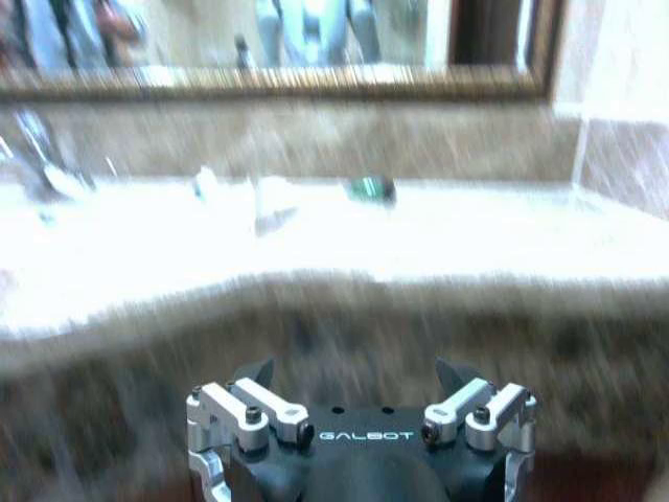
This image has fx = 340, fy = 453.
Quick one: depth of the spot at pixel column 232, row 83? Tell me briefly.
Estimated at 616 millimeters.
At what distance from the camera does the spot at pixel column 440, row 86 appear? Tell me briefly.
Close to 611 millimeters.
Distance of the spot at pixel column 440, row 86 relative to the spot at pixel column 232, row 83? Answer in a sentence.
It's about 376 millimeters.
